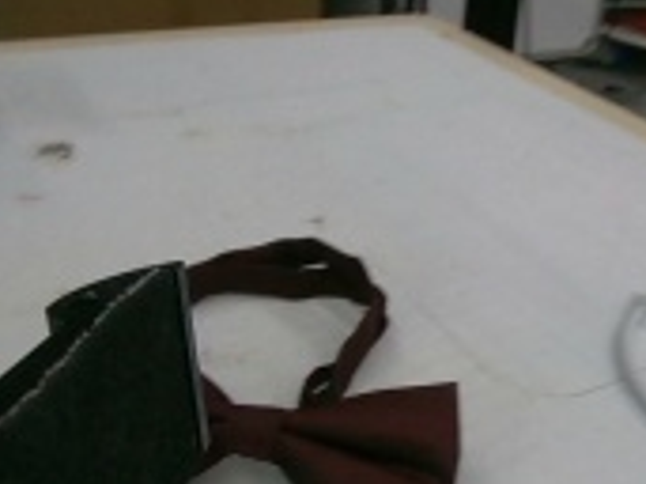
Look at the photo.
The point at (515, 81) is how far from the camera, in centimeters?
60.9 centimeters.
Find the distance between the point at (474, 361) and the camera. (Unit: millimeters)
311 millimeters.
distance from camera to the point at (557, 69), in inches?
113.1 inches.
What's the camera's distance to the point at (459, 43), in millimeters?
699 millimeters.
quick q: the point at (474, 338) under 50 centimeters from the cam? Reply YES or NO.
YES.
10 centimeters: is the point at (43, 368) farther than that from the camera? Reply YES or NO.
NO.
